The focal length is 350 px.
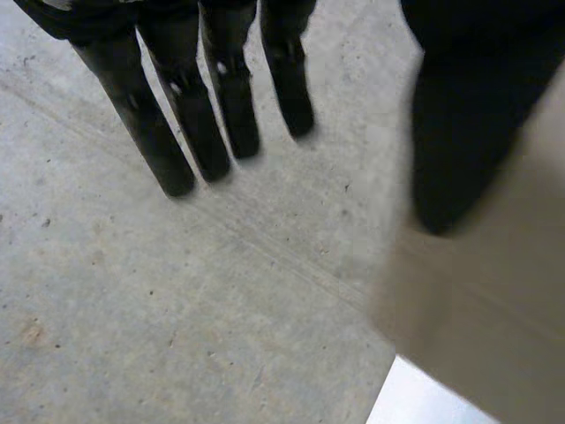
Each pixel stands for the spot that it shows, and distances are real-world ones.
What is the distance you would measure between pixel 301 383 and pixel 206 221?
9.73 inches

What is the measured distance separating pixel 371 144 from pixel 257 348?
0.345 meters

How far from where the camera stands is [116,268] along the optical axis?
0.452m

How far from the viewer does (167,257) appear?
463 millimetres

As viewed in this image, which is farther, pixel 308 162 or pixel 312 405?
pixel 308 162

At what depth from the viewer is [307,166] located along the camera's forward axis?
1.714 feet

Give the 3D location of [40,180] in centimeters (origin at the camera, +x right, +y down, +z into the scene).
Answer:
(-33.6, -4.8, 47.5)

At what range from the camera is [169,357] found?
1.408ft

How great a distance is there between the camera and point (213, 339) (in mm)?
440

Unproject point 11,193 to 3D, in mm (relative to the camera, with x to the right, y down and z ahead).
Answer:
(-370, -29, 466)

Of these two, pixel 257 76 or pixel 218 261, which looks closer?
pixel 218 261

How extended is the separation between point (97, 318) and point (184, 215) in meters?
0.169

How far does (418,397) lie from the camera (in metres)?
0.350

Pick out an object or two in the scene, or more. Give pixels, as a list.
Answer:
- tan cloth (494, 310)

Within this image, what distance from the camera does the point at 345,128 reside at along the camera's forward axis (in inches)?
21.55

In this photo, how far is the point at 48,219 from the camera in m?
0.461

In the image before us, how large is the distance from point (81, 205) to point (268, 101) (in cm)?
31.3
